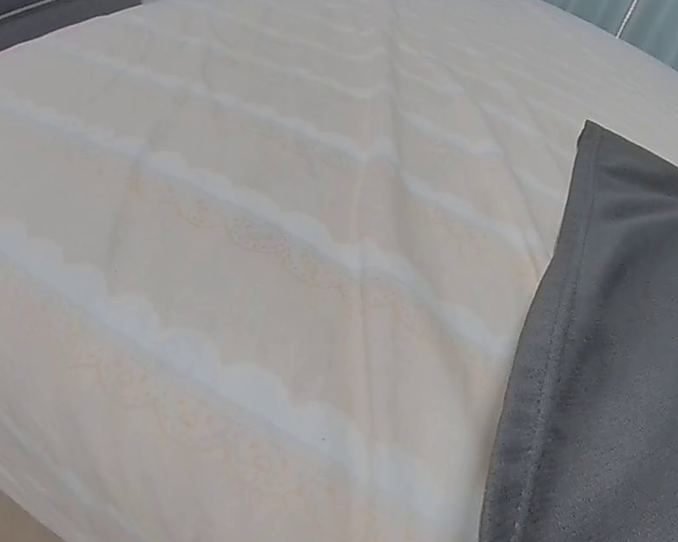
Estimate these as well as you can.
A string stretched from the surface at (280, 427) to the surface at (125, 502) would measure 6.5 centimeters.
The depth of the surface at (556, 20) is 94.7 centimeters.
The estimated distance from the surface at (417, 138) to the surface at (556, 20) is 93.2 centimeters.
